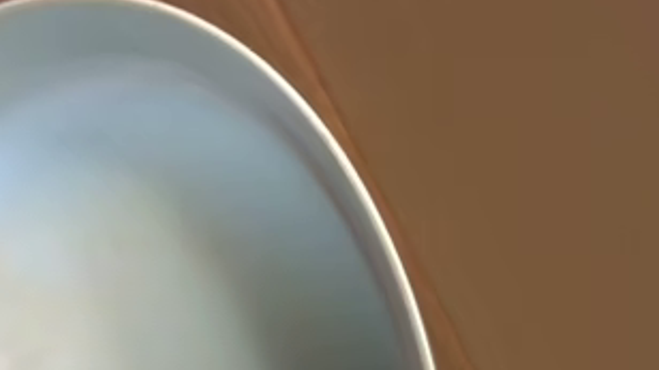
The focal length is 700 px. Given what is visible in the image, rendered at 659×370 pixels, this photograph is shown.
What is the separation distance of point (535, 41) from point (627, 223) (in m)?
0.137

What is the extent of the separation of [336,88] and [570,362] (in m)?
0.278

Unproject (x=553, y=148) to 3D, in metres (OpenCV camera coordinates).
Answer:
(0.149, -0.025, 0.448)

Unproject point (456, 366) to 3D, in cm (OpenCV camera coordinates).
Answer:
(10.7, 15.2, 56.3)

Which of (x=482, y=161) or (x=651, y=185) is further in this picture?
(x=482, y=161)

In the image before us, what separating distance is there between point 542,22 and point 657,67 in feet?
0.245

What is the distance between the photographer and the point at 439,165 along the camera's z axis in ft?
1.652

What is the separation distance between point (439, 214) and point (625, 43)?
0.627ft

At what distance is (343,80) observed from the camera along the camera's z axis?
1.694 feet

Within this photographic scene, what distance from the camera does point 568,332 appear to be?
507 mm

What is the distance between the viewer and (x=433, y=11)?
45.3cm

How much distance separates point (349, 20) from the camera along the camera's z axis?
0.492 meters

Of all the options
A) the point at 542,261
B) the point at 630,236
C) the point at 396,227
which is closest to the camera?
the point at 630,236

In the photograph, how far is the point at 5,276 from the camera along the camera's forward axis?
142 millimetres

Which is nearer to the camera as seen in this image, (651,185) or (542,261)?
(651,185)

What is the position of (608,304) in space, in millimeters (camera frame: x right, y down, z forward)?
(203, 87, 477)

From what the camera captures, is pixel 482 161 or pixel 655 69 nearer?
pixel 655 69

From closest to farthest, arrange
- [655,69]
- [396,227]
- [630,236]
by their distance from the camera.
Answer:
1. [655,69]
2. [630,236]
3. [396,227]

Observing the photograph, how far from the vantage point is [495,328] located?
0.544 meters

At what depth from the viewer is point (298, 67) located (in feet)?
1.709

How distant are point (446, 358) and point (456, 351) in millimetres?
17

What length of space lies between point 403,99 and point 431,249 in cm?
12.4

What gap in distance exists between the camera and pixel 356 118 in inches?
20.67
